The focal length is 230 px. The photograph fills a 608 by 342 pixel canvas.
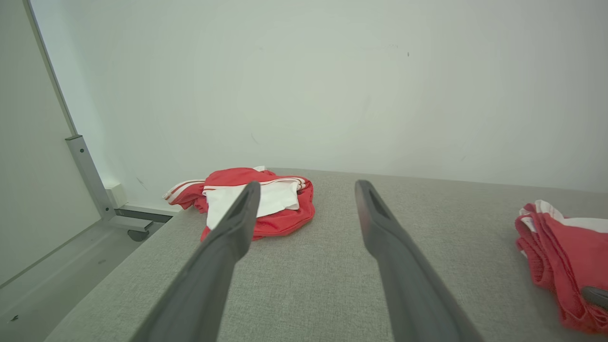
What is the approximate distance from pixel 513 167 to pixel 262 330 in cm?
71.1

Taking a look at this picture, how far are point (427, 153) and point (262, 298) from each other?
1.839 ft

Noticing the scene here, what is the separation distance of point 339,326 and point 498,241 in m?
0.24

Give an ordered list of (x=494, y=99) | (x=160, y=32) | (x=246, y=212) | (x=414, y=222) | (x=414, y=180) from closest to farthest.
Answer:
(x=246, y=212)
(x=414, y=222)
(x=414, y=180)
(x=494, y=99)
(x=160, y=32)

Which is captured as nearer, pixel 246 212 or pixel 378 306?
pixel 246 212

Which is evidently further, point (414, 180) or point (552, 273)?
point (414, 180)

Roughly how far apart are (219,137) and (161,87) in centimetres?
22.6

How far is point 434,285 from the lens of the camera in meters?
0.06

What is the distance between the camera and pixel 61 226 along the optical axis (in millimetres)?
689

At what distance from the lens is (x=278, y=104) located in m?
0.64

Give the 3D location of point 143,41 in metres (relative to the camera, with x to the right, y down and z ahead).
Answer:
(-0.456, -0.371, 0.658)

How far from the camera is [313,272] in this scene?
0.26 metres

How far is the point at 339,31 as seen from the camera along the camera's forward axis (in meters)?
0.56

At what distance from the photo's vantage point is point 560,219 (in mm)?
247

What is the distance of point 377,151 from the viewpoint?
63.5 centimetres

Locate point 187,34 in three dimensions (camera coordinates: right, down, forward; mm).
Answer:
(-312, -369, 627)

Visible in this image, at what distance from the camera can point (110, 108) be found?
762mm

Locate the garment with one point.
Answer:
[567, 252]
